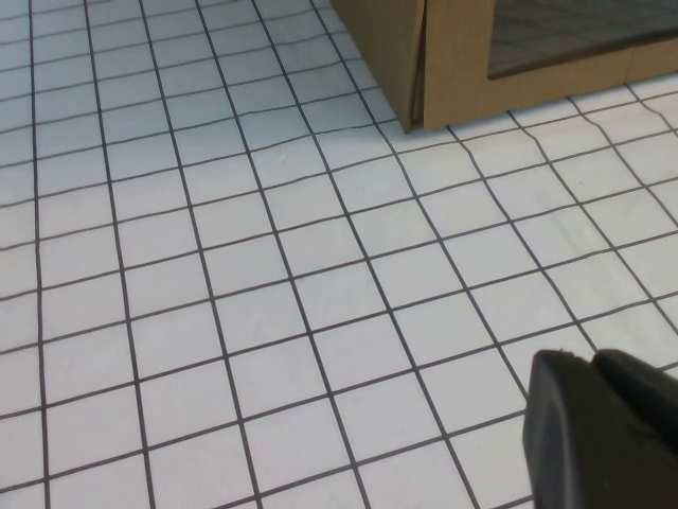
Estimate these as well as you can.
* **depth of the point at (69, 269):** 39.9 centimeters
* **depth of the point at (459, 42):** 41.2 centimeters
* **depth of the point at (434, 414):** 33.0 centimeters
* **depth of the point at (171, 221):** 42.1 centimeters
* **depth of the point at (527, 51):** 44.5 centimeters
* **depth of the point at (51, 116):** 49.4 centimeters
